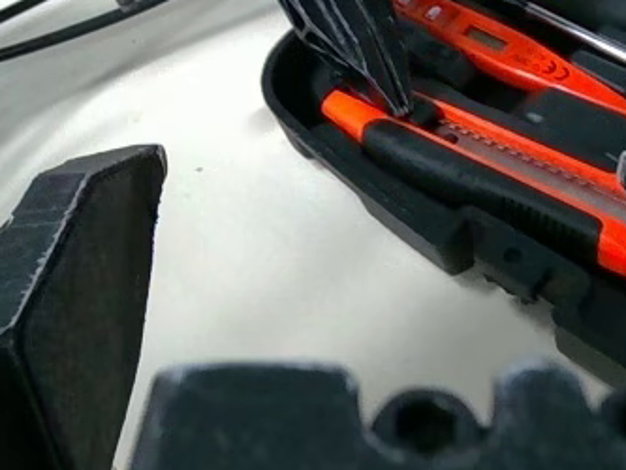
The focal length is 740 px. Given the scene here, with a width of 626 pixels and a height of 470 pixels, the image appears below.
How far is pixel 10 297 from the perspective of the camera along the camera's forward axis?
6.3 centimetres

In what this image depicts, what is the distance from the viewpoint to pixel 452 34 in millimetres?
254

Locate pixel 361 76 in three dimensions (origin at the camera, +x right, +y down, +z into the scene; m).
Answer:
(0.016, -0.053, 0.243)

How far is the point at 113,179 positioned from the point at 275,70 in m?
0.191

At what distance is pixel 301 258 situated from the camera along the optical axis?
0.254 meters

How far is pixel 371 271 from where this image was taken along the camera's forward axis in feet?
0.802

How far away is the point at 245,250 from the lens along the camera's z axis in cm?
26.1

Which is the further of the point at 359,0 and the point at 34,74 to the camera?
the point at 34,74

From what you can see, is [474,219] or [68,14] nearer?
[474,219]

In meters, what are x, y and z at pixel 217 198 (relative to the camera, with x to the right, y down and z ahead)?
(-0.035, -0.014, 0.277)

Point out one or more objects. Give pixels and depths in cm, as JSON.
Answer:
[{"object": "utility knife", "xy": [476, 164], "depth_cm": 22.0}]

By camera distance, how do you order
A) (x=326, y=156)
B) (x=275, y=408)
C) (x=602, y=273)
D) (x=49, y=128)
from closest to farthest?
(x=275, y=408)
(x=602, y=273)
(x=326, y=156)
(x=49, y=128)

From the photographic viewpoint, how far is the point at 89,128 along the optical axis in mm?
314

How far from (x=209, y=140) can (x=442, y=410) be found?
0.817 ft

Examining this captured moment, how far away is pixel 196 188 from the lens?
28.2 cm

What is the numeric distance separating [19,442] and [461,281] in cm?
18.2

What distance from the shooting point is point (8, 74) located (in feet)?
1.134

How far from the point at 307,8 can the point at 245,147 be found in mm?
67
